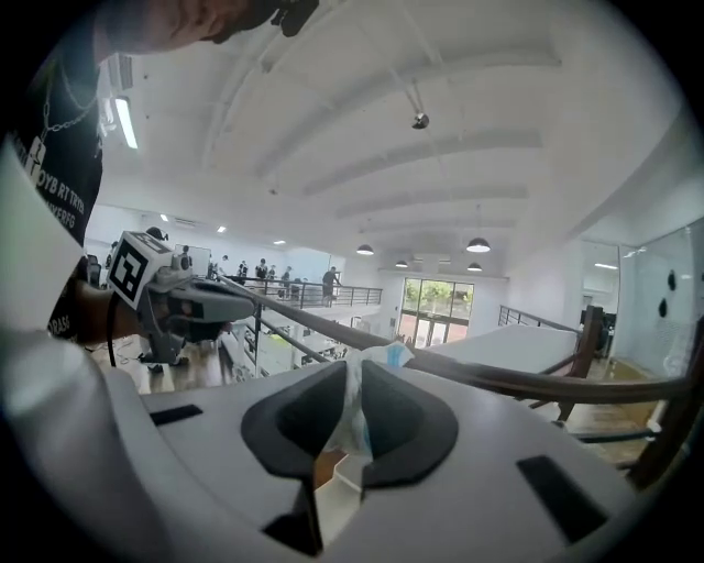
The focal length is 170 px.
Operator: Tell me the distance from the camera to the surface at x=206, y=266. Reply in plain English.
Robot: It's about 4.71 metres away.
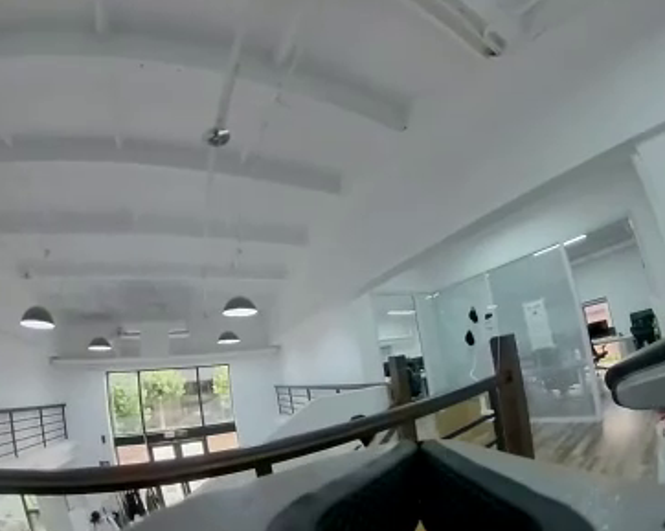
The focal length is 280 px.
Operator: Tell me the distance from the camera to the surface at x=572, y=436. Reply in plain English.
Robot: It's about 2.06 metres away.
